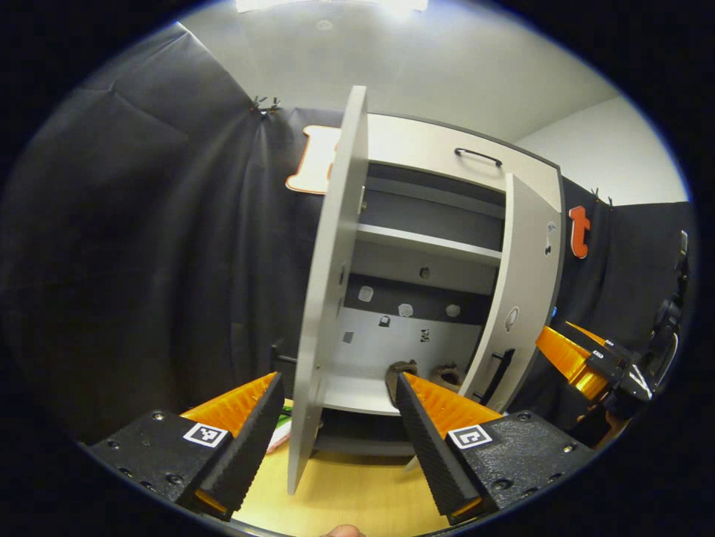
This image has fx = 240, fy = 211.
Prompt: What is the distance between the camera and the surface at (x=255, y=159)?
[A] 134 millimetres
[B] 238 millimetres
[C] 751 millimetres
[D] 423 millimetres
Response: C

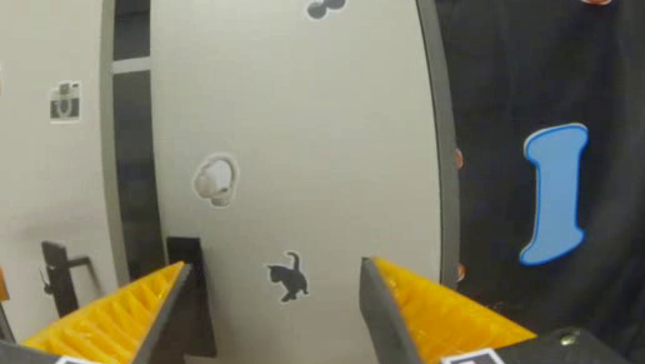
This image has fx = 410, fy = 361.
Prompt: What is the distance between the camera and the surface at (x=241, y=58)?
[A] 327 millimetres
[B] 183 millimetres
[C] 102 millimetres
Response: A

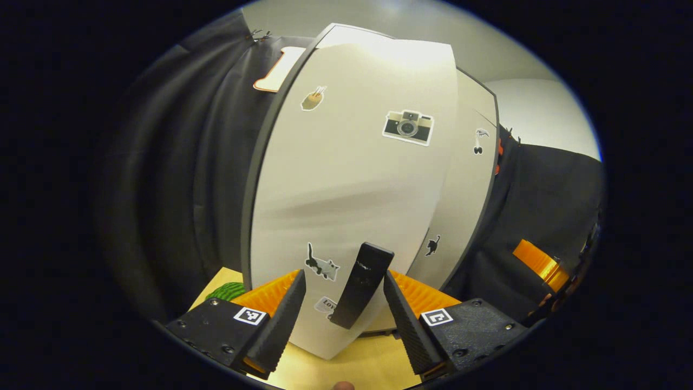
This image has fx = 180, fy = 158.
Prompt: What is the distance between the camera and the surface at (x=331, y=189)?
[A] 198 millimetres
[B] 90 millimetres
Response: A

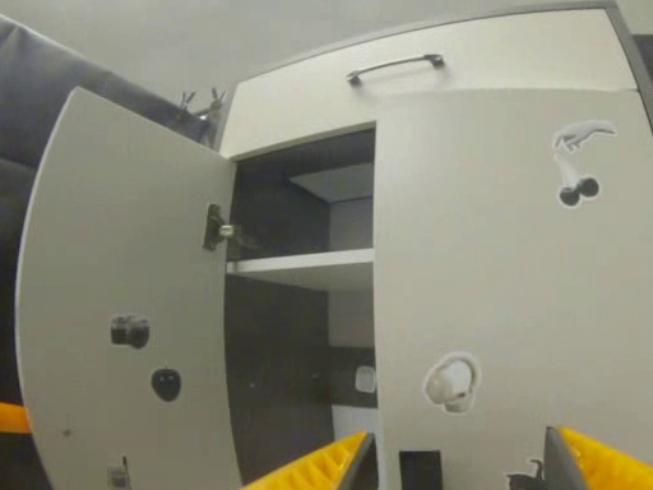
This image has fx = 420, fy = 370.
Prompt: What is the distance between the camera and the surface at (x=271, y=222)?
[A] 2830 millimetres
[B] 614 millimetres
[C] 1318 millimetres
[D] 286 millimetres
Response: B

